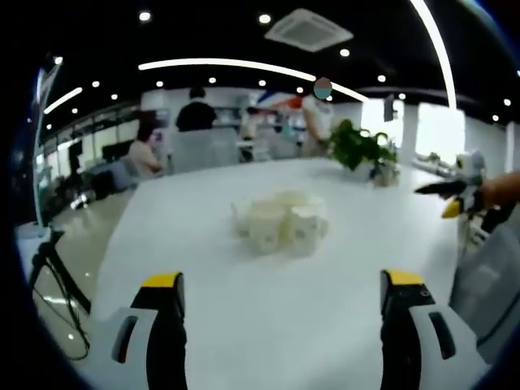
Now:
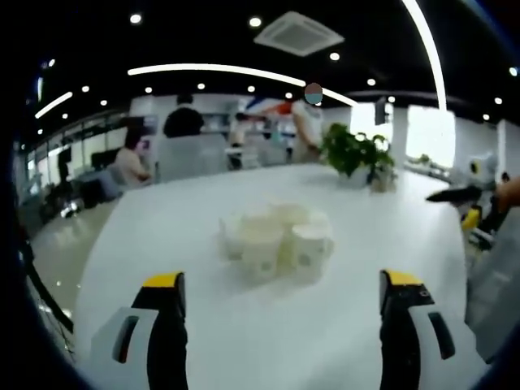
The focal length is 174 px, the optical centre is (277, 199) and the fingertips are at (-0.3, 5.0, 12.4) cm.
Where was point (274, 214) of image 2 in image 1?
[280, 202]
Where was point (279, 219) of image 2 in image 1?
[283, 204]
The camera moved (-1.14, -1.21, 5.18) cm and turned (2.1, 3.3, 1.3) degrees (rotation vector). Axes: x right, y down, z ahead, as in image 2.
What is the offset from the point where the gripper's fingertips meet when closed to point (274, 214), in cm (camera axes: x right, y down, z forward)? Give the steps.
Match in image 1: (280, 202)
Lens distortion: small
Corrected for the turn = (280, 202) rotated by (-2.1, -3.3, -1.3) degrees = (270, 208)
Parallax in y = 208 - 214 = -6 px, too small to triangulate
Estimated depth ≈ 30.1 cm
Right of the camera = (x - centre x) × depth / focal length = (274 - 277) × 30.1 / 174 = -0.5 cm
Down from the camera = (y - centre y) × depth / focal length = (214 - 199) × 30.1 / 174 = 2.6 cm
Offset = (right, down, depth) - fingertips = (-0.5, 2.6, 30.1) - (-0.3, 5.0, 12.4) = (-0.2, -2.4, 17.7) cm
Between the fingers? no
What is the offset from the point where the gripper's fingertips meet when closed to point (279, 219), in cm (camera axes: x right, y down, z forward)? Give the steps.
Match in image 1: (283, 204)
Lens distortion: small
Corrected for the turn = (283, 204) rotated by (-2.1, -3.3, -1.3) degrees = (273, 210)
Parallax in y = 210 - 219 = -9 px, too small to triangulate
Estimated depth ≈ 28.3 cm
Right of the camera = (x - centre x) × depth / focal length = (279 - 277) × 28.3 / 174 = 0.3 cm
Down from the camera = (y - centre y) × depth / focal length = (219 - 199) × 28.3 / 174 = 3.3 cm
Offset = (right, down, depth) - fingertips = (0.3, 3.3, 28.3) - (-0.3, 5.0, 12.4) = (0.6, -1.7, 15.9) cm
Between the fingers? no
